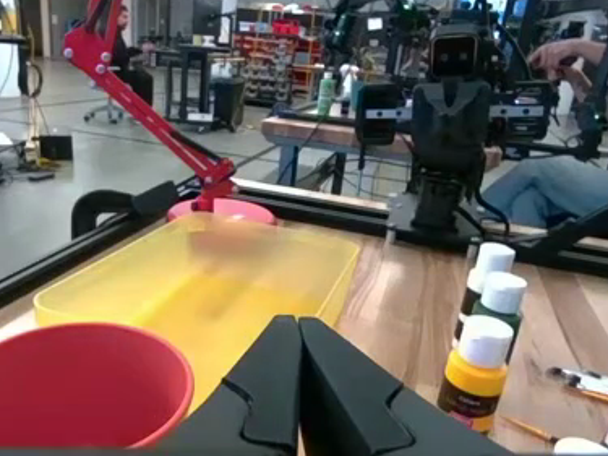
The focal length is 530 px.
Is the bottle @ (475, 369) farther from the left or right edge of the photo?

left

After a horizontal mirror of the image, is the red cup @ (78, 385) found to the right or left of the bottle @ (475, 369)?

right

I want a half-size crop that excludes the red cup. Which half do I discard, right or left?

left

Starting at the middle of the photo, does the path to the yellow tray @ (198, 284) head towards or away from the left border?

towards

